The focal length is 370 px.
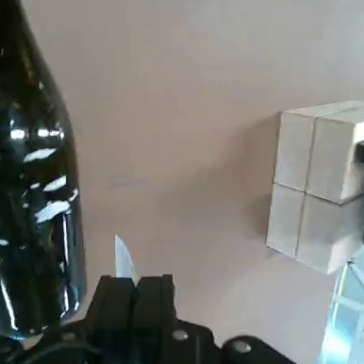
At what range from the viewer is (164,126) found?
1.180 feet

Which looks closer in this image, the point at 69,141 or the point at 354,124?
the point at 69,141

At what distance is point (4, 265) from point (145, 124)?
0.185 m

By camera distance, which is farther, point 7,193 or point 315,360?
point 315,360

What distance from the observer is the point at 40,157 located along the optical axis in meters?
0.201

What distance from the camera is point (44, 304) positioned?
22.7 cm

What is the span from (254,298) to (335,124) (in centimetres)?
29.3

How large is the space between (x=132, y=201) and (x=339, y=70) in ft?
1.258

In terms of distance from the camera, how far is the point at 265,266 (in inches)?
22.30

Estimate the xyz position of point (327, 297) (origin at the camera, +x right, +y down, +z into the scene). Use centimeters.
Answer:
(29.9, 23.8, 76.9)

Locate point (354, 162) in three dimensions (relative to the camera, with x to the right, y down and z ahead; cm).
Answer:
(19.8, -2.2, 43.2)

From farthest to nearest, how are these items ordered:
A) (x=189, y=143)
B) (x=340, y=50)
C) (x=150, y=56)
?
(x=340, y=50) → (x=189, y=143) → (x=150, y=56)

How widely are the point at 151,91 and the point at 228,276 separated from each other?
0.291 metres

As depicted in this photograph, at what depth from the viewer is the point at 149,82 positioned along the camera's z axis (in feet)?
1.092

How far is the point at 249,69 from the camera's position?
1.372 feet

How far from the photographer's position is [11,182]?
19.6 centimetres

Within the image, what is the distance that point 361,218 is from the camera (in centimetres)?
49.0

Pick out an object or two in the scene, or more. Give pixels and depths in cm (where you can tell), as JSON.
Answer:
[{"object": "bottle", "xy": [10, 176], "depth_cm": 19.5}, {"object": "label", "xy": [124, 257]}]
